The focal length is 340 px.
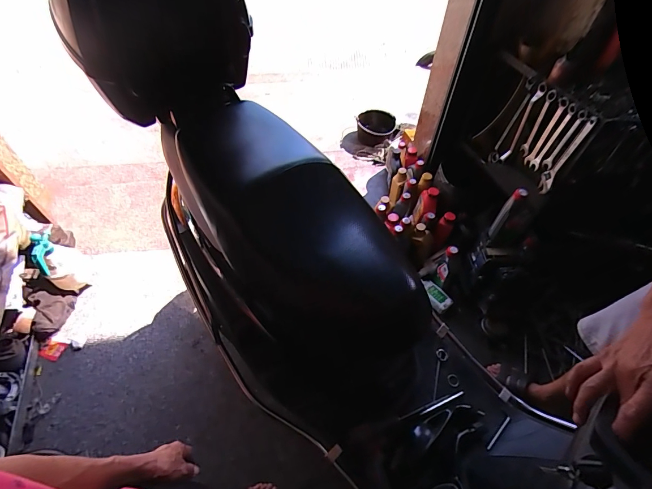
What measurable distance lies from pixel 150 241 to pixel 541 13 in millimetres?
1888

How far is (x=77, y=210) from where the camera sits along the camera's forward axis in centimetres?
190.2

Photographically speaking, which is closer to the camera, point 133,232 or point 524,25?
point 524,25

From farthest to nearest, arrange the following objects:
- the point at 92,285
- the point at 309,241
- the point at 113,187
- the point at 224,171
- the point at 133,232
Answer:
the point at 113,187
the point at 133,232
the point at 92,285
the point at 224,171
the point at 309,241

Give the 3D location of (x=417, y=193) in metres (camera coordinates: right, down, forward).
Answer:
(0.447, -0.248, 1.684)

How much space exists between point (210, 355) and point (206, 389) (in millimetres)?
123

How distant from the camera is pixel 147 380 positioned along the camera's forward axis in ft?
4.224

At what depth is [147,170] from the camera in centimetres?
211.7

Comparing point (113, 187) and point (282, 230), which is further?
point (113, 187)

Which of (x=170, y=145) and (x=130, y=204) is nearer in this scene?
(x=170, y=145)

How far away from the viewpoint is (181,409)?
4.000 feet

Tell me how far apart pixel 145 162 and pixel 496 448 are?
2.302m

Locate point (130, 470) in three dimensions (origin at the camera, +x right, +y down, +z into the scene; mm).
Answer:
(-261, 301, 460)

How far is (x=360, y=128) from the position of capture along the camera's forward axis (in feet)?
7.357

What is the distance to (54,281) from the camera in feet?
4.729

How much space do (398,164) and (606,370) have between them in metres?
1.520

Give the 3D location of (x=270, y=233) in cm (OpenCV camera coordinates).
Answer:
(-11.9, -2.4, 74.5)

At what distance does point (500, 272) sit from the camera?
4.405 ft

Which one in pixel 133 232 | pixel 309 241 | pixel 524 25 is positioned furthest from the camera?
pixel 133 232

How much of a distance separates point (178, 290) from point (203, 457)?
69.9 cm

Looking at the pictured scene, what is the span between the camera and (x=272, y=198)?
2.505 feet

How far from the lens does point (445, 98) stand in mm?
1505

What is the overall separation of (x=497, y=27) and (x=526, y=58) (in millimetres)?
160
